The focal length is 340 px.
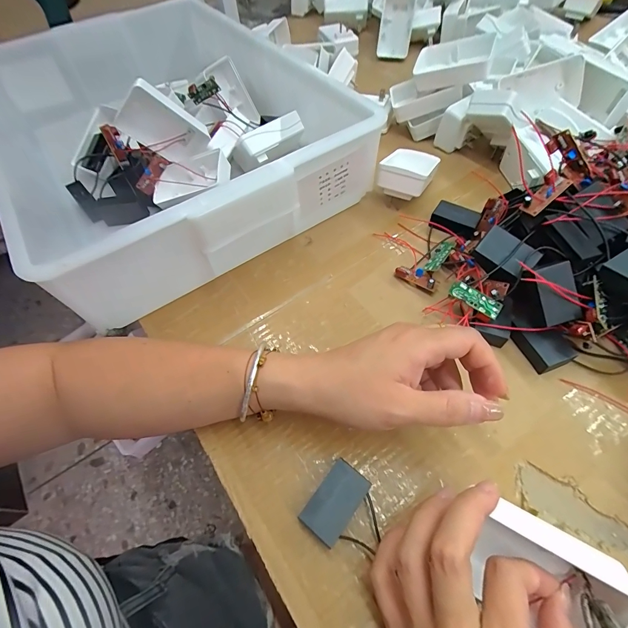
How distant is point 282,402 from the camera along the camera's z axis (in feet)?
0.73

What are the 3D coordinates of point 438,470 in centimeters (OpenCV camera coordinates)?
(9.1, 11.4, 24.6)

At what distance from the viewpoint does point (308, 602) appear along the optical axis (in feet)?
0.69

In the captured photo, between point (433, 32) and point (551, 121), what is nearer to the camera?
point (551, 121)

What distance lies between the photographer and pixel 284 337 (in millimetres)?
313

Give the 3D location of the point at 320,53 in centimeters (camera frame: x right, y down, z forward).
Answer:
(0.9, -38.7, 49.9)

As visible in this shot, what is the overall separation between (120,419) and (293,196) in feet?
0.74

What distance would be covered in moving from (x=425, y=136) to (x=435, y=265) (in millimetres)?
249

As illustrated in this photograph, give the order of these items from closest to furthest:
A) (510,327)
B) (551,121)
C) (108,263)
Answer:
(108,263), (510,327), (551,121)

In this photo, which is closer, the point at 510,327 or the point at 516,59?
the point at 510,327

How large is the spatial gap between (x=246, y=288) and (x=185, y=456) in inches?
33.84

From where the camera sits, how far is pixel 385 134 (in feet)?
1.62

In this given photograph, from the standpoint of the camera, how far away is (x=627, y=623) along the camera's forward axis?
0.551 ft

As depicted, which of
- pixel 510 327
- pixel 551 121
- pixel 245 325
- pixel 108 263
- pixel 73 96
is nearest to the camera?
pixel 108 263

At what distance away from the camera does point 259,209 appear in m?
0.29

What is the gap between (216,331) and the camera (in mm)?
322

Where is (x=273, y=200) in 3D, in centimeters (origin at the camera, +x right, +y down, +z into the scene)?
(-3.5, -9.8, 28.9)

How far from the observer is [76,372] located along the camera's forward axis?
0.25m

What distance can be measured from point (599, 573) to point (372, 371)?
152 millimetres

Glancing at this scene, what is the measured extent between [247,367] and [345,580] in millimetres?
149

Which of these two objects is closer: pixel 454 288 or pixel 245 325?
pixel 454 288

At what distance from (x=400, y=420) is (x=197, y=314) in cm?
22.2

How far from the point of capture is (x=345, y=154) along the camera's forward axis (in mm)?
334
